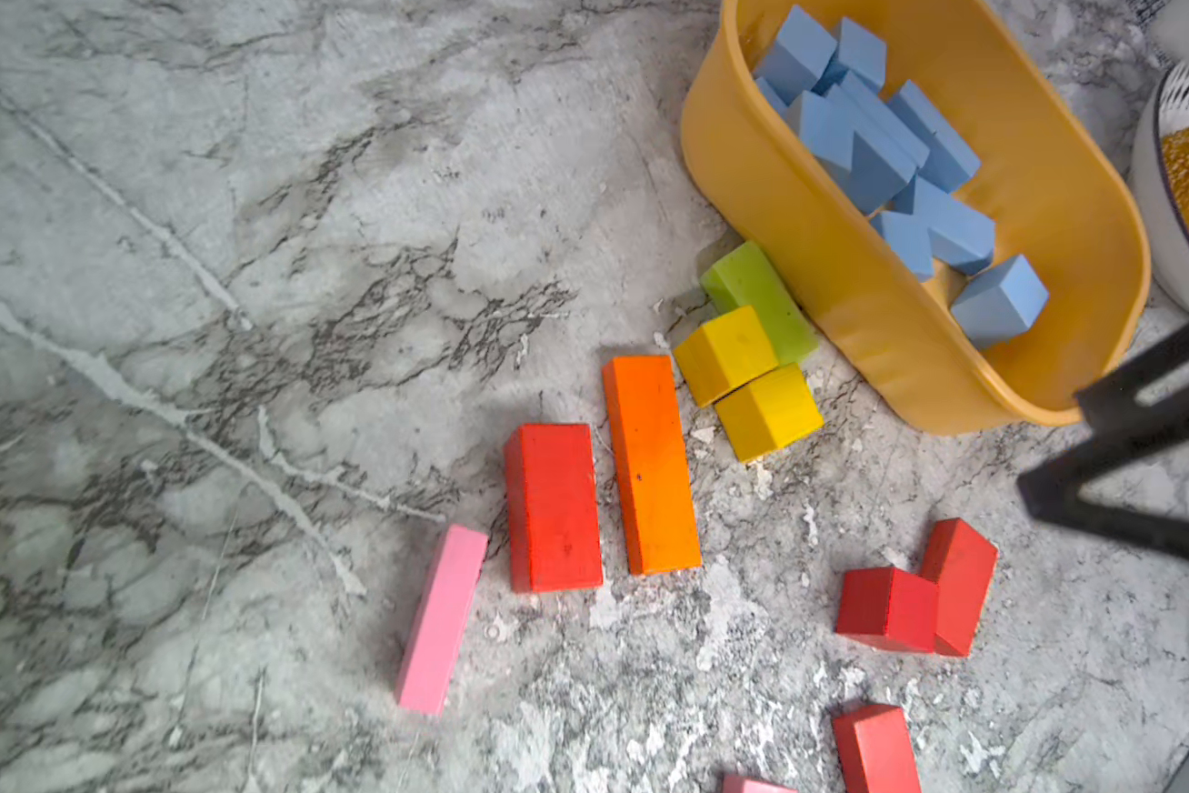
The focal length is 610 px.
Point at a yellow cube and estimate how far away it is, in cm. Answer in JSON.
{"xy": [724, 356], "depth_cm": 25.8}
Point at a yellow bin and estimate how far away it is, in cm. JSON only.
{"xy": [1052, 193], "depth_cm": 32.8}
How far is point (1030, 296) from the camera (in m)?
0.323
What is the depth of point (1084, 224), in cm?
32.3
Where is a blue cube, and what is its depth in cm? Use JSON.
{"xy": [1004, 299], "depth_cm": 32.0}
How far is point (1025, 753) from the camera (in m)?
0.310
